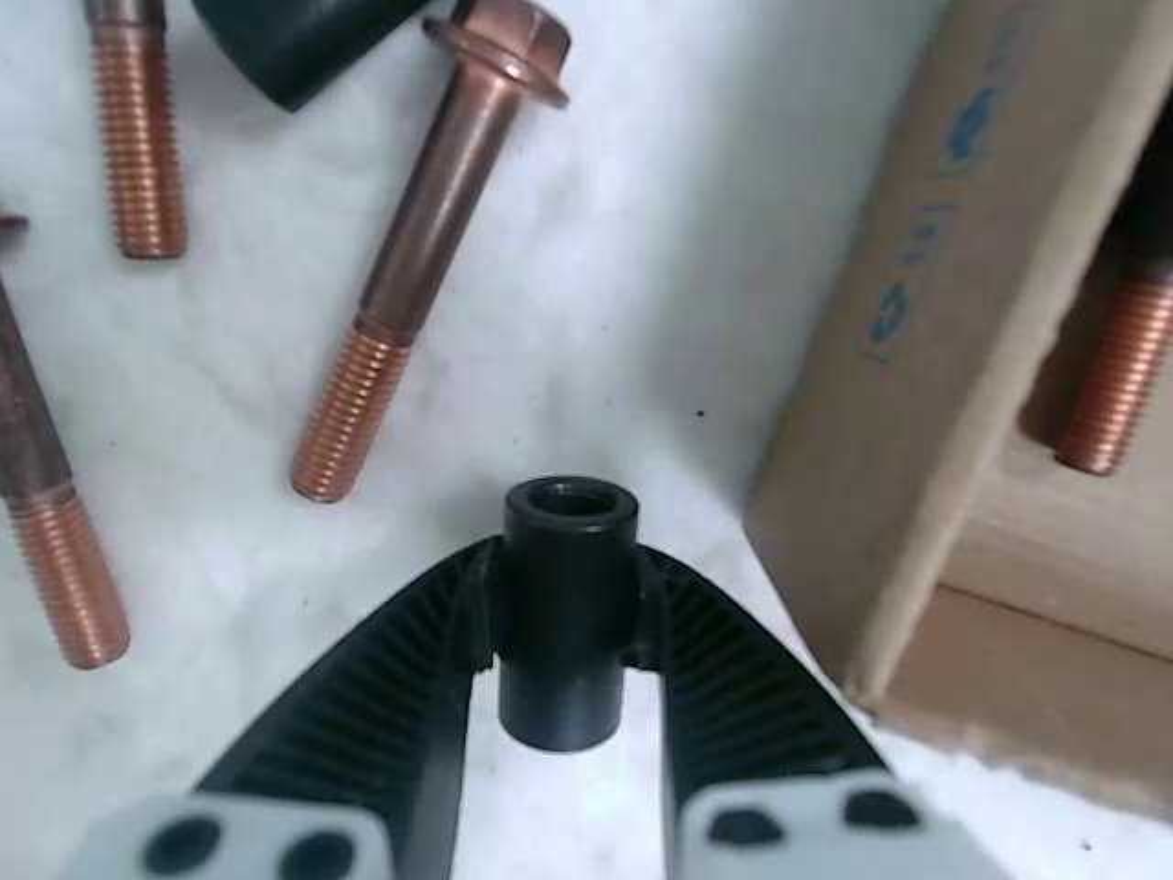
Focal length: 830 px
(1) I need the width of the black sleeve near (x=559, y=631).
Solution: 27 mm wide.
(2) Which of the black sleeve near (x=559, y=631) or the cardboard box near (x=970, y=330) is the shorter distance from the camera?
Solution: The cardboard box is the nearer one.
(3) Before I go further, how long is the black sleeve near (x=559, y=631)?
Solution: Roughly 41 mm.
